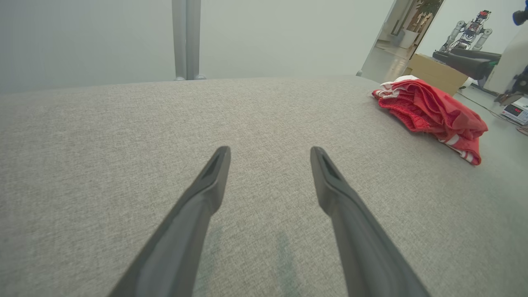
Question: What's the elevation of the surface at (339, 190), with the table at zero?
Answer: 8.0 centimetres

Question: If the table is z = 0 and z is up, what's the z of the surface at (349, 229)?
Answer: 7.9 centimetres

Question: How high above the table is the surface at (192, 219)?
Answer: 6.8 centimetres

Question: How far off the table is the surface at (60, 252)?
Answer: 0.0 centimetres

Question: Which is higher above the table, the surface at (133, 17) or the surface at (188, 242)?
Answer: the surface at (188, 242)

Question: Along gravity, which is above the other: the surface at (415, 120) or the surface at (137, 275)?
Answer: the surface at (137, 275)

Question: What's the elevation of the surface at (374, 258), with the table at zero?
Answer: 8.2 centimetres

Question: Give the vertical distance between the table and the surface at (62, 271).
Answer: 0.0 centimetres

